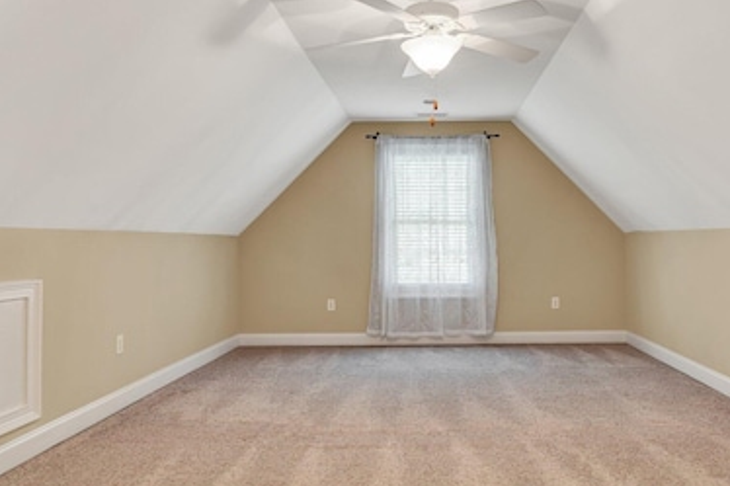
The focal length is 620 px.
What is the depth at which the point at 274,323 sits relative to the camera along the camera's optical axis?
637 cm

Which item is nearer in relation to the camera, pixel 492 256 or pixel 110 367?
pixel 110 367

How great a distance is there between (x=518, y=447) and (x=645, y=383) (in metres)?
1.79

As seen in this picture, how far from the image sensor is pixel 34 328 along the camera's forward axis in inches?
128

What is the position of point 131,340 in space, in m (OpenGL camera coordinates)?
(-1.51, -0.64, -4.30)

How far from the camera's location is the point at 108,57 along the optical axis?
103 inches

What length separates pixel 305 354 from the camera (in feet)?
19.4

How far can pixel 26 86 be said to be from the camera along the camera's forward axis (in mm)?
2405

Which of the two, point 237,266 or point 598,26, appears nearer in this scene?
point 598,26

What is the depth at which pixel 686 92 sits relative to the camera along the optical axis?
9.87 feet

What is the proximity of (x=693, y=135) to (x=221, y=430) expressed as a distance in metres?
3.13

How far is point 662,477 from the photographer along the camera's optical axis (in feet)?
8.62

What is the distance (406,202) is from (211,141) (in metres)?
2.59

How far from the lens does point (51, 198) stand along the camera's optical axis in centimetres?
320

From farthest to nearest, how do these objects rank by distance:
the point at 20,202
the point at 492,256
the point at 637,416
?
the point at 492,256, the point at 637,416, the point at 20,202

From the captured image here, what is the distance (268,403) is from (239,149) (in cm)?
176

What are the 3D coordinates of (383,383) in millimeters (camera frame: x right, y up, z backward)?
(154, -1047, -4643)

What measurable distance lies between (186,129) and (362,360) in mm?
2703

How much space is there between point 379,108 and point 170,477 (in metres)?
3.63

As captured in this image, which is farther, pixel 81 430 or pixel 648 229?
pixel 648 229

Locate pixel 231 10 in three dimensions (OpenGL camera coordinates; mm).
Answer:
(-609, 1083, -2987)

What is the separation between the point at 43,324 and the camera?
132 inches

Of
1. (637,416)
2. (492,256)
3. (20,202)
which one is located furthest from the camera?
(492,256)
